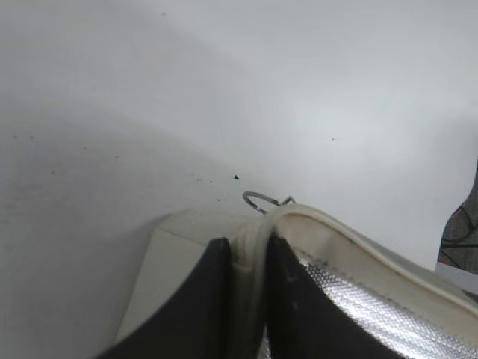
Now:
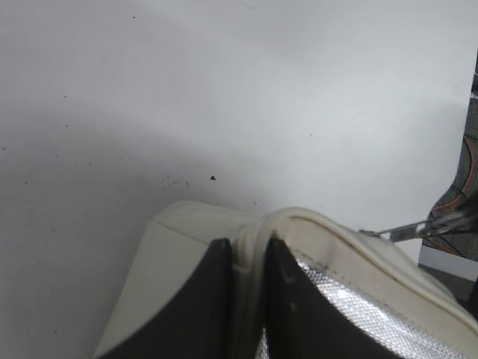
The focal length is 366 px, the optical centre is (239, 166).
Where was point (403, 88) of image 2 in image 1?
[424, 96]
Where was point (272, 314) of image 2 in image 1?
on the gripper
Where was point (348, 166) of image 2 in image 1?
[368, 172]
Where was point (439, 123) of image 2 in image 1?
[458, 133]
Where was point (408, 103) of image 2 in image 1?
[428, 111]
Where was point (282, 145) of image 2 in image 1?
[304, 148]
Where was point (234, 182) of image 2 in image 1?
[256, 183]
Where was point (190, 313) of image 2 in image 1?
on the gripper
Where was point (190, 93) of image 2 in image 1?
[216, 92]
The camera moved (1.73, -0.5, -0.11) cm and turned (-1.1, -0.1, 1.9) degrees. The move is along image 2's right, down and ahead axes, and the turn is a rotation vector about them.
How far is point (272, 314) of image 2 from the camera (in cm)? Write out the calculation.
In image 1: it moves with the camera, so can't triangulate
Depth by eye ≈ 9.4 cm
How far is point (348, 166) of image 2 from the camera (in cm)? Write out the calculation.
In image 1: (368, 172)
Lens distortion: small
Without the rotation = (368, 172) rotated by (1.1, 0.1, -1.9) degrees = (369, 161)
Shift in x = 369 − 348 = 21 px
Pixels from centre = 369 − 239 = 130 px
Depth = (focal length × move right − pixels from centre × move ahead) ÷ shift = (366 × 1.73 − 130 × (-0.11)) ÷ 21 = (633.18 − (-14.3)) ÷ 21 = 647.48 ÷ 21 = 30.8 cm
